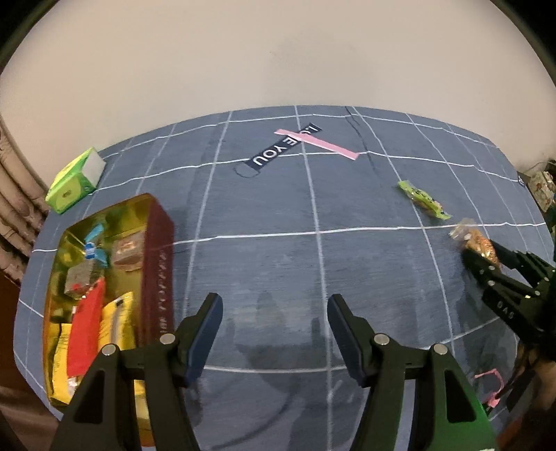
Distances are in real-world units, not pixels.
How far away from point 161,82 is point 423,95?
0.549m

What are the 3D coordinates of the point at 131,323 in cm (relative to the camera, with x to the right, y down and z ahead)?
(-12.0, 7.1, 14.1)

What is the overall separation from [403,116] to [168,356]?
20.05 inches

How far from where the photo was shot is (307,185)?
9.43 inches

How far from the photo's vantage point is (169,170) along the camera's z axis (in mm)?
286

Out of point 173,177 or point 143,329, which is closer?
point 143,329

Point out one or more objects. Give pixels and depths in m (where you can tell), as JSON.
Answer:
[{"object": "blue gridded tablecloth", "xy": [347, 263], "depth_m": 0.186}, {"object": "green tissue box", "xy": [74, 180]}, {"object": "dark label", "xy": [284, 149], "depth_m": 0.281}, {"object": "dark red toffee tin", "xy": [158, 270], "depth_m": 0.170}]

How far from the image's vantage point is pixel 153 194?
262 mm

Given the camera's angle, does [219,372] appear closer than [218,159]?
Yes

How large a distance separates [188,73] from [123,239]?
33.4 centimetres

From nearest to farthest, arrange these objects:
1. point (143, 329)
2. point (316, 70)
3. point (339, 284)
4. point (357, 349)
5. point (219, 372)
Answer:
point (357, 349), point (143, 329), point (219, 372), point (339, 284), point (316, 70)

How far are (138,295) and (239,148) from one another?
238mm

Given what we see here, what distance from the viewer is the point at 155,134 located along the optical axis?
0.368m

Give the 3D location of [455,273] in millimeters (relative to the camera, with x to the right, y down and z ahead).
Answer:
(194, 36, 165)

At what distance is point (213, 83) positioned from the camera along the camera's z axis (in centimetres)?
31.8

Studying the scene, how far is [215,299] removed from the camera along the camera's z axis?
99 millimetres

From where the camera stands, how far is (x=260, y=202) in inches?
9.15

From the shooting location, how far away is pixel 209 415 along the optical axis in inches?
4.91
